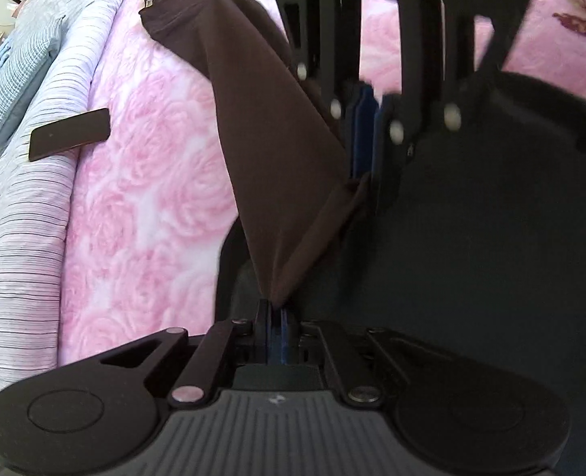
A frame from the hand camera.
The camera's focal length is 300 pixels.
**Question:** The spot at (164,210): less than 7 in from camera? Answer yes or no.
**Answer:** no

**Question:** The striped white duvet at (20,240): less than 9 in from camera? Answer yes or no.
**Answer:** no

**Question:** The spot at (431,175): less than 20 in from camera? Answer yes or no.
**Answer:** yes

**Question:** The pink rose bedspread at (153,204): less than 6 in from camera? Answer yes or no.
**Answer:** no

